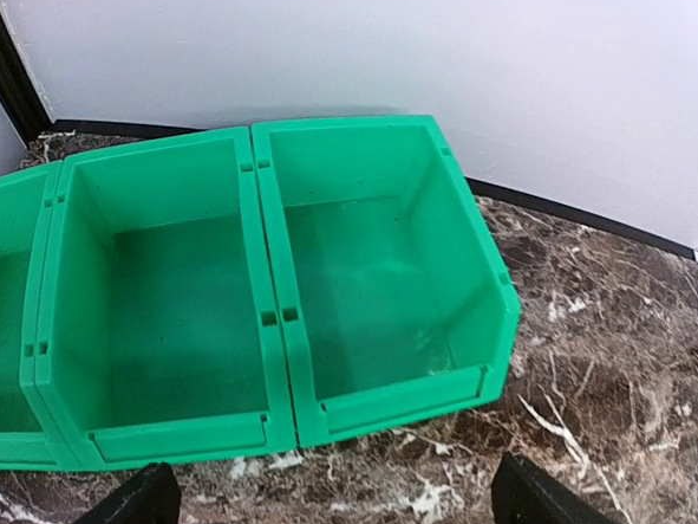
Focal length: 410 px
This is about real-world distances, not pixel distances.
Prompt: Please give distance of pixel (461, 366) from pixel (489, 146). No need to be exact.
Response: 8 inches

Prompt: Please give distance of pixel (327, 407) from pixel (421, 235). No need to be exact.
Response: 6 inches

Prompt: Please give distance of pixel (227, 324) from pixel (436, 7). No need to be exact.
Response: 10 inches

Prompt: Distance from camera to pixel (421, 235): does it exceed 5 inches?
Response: yep

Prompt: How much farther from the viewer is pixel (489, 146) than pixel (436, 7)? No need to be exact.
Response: 4 inches

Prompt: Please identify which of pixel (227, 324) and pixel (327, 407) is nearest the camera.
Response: pixel (327, 407)

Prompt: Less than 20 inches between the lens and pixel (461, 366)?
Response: yep

